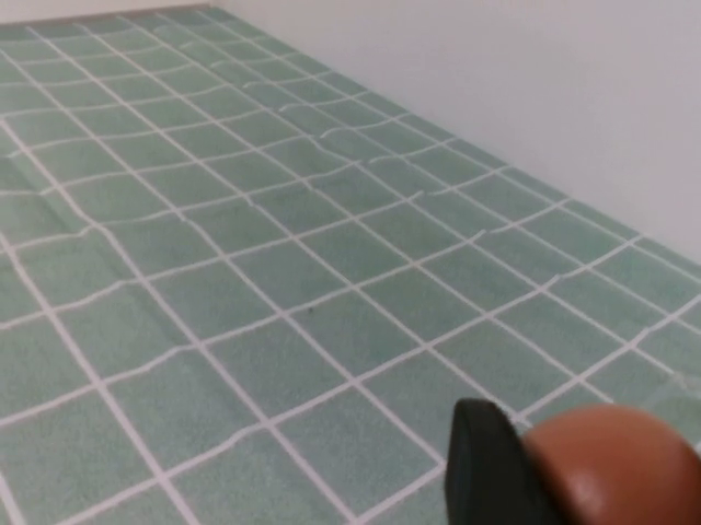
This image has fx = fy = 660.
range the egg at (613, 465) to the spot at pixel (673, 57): 0.296 m
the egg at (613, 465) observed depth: 0.099 m
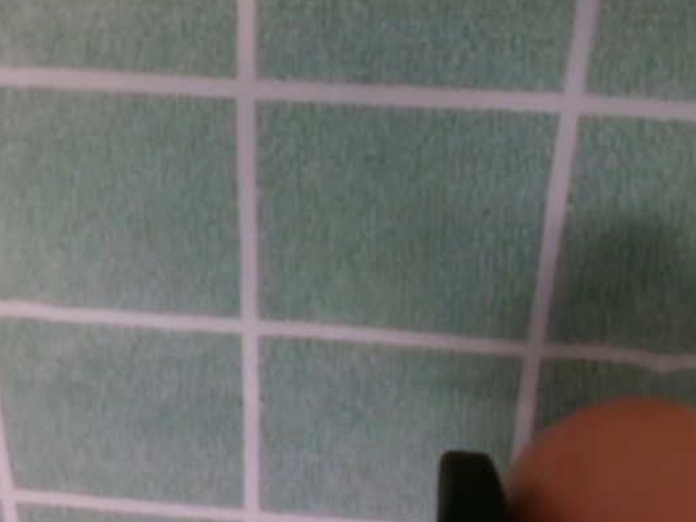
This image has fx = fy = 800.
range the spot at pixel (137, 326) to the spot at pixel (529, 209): 0.068 m
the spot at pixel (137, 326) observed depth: 0.137 m
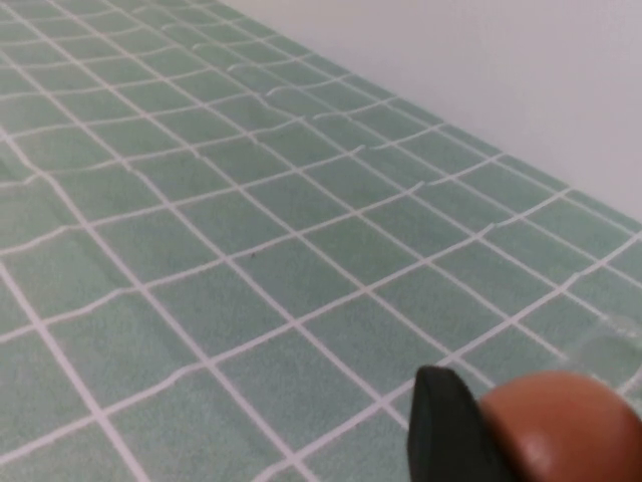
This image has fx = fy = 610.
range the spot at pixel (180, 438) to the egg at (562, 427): 0.122 m
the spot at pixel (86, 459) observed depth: 0.175 m
